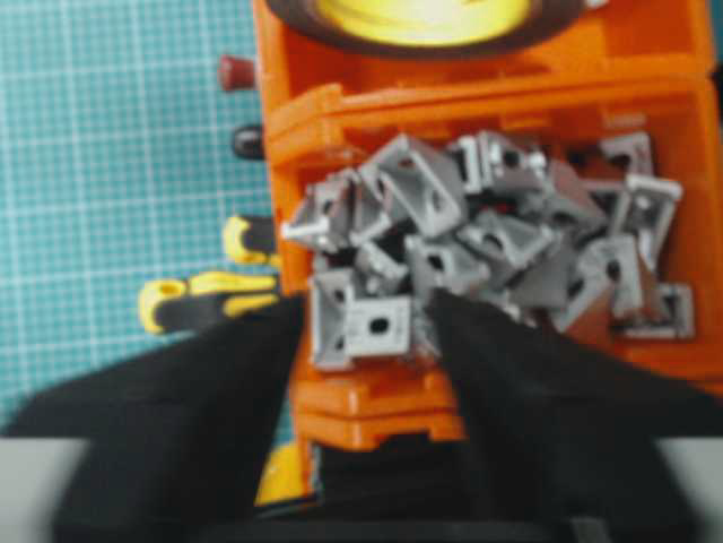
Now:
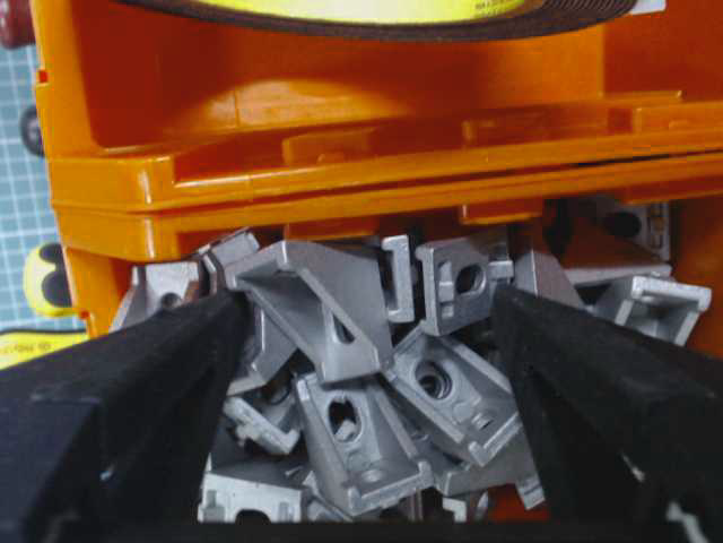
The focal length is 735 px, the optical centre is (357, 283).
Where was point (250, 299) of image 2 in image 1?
[382, 183]
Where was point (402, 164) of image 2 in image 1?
[465, 87]
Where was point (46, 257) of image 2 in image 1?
[243, 219]
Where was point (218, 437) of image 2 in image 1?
[357, 285]
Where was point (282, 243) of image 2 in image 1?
[402, 135]
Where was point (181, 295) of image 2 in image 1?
[336, 200]
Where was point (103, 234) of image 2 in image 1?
[297, 142]
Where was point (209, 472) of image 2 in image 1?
[352, 301]
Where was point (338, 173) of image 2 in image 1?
[429, 92]
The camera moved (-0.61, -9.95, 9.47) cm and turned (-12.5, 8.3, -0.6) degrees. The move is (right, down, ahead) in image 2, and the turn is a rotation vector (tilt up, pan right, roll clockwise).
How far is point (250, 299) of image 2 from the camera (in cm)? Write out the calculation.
Same point in image 1: (382, 183)
Lens distortion: small
Corrected for the turn = (382, 183) rotated by (12.5, -8.3, 0.6) degrees = (275, 10)
Disparity in y = 10 - 299 = -289 px
Pixels from centre = 10 - 283 = -273 px
Depth = (focal length × move down - pixels from centre × move ahead) / disparity = (735 × (-9.95) - (-273) × 9.47) / (-289) = (-7313.25 - (-2585.31)) / (-289) = -4727.94 / (-289) = 16.4 cm
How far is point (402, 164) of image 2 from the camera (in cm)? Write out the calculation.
Same point in image 1: (465, 87)
Lens distortion: small
Corrected for the turn = (465, 87) rotated by (12.5, -8.3, 0.6) degrees = (365, -95)
Disparity in y = -95 - 164 = -259 px
Pixels from centre = -95 - 283 = -378 px
Depth = (focal length × move down - pixels from centre × move ahead) / disparity = (735 × (-9.95) - (-378) × 9.47) / (-259) = (-7313.25 - (-3579.66)) / (-259) = -3733.59 / (-259) = 14.4 cm
